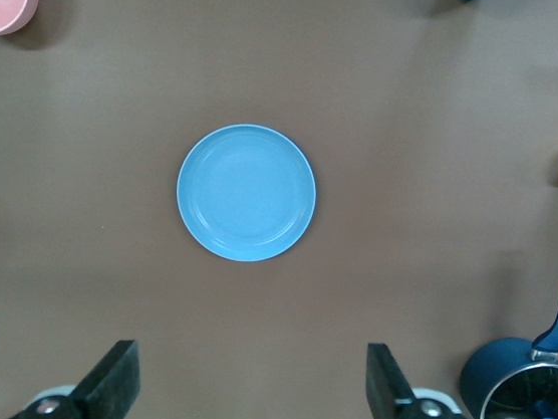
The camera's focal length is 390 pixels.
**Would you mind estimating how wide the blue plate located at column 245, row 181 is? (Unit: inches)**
About 7.9 in

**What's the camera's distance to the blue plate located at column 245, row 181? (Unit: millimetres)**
About 567 mm

